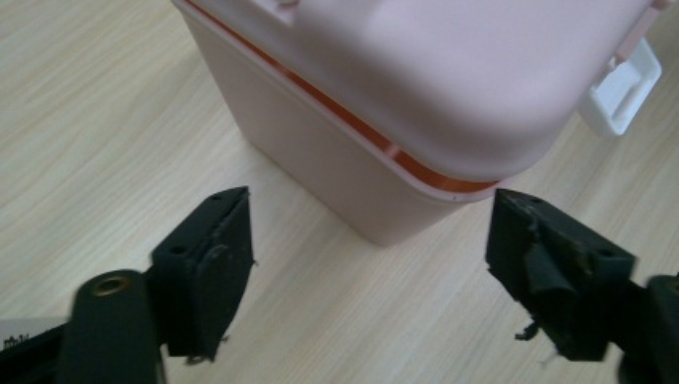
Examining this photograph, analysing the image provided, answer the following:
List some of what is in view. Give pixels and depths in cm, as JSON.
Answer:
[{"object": "white latch", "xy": [622, 88], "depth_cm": 14.7}]

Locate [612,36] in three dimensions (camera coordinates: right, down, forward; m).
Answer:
(0.081, -0.046, 0.102)

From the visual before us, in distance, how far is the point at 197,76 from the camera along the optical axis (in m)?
0.27

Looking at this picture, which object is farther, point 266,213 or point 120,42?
point 120,42

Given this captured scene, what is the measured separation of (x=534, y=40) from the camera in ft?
0.31

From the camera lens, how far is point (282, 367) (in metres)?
0.21

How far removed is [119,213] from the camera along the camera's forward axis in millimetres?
230

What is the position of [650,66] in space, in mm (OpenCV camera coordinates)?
(141, -57, 156)

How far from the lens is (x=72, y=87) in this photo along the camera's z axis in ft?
0.84

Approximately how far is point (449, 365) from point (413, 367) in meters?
0.02

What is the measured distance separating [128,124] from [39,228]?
8.9 centimetres

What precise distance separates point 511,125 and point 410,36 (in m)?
0.03

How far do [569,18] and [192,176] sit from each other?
223 mm

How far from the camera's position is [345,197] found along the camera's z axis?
0.19 metres

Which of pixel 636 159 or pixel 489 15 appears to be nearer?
pixel 489 15

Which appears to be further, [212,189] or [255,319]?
[212,189]

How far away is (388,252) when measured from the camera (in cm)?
23.1

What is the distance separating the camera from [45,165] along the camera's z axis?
0.24 metres
